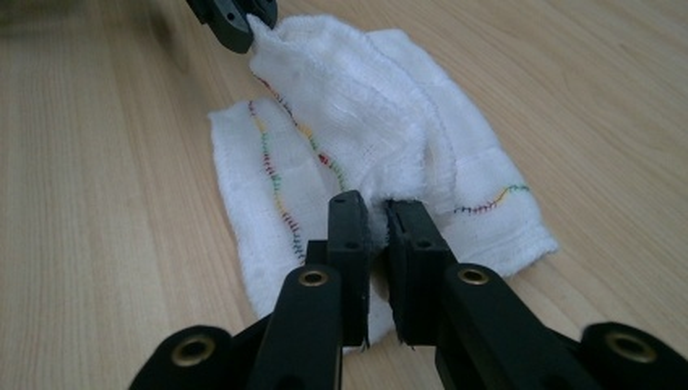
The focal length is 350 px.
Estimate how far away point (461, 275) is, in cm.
6.7
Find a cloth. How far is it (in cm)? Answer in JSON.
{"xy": [365, 125], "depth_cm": 12.1}
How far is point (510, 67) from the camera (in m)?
0.24
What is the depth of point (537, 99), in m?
0.23
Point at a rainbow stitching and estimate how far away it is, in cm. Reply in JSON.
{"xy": [297, 242], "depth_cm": 16.2}
